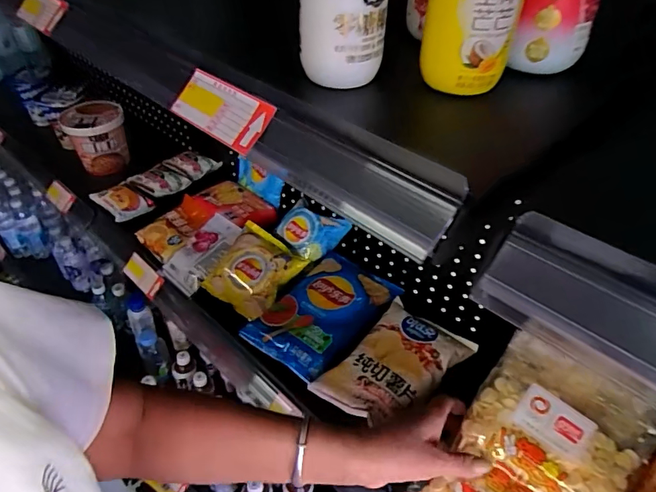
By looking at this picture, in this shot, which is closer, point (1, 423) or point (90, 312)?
point (1, 423)

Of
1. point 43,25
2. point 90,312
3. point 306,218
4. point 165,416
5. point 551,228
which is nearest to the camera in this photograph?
point 551,228

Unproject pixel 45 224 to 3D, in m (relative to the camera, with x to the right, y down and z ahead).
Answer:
(-0.908, -0.070, 1.504)

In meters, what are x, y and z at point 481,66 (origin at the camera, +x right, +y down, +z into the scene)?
(0.100, -0.118, 0.306)

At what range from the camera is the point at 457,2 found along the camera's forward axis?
0.928ft

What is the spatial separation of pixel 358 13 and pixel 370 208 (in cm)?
12.6

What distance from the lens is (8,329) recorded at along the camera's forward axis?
0.306 m

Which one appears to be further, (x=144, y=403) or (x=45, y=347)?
(x=144, y=403)

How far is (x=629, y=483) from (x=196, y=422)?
0.406m

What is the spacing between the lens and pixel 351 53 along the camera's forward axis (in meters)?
0.309

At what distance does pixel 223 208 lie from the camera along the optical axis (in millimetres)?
785

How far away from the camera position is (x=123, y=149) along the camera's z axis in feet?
3.065

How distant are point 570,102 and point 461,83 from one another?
11.0 centimetres

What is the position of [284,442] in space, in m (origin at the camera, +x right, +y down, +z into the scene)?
(-0.040, 0.179, 0.425)

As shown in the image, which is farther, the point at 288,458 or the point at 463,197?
the point at 288,458

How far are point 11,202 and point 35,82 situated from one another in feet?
2.035

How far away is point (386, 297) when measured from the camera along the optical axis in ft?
2.159

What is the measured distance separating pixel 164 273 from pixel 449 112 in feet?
1.790

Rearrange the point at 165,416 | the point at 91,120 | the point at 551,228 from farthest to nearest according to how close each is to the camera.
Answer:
1. the point at 91,120
2. the point at 165,416
3. the point at 551,228

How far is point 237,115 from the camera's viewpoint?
32.5 centimetres

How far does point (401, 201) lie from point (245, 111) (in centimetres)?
13.5

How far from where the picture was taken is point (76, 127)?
866 mm

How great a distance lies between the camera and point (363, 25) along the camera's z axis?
299 millimetres
